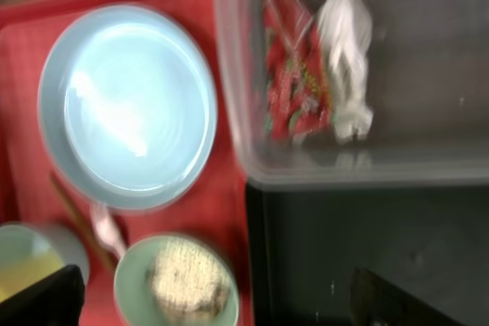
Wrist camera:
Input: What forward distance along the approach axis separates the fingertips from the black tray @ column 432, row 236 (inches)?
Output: approx. 5.1 in
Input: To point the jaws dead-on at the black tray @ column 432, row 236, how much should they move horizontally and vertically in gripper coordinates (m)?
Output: 0.175 m to the right, 0.081 m down
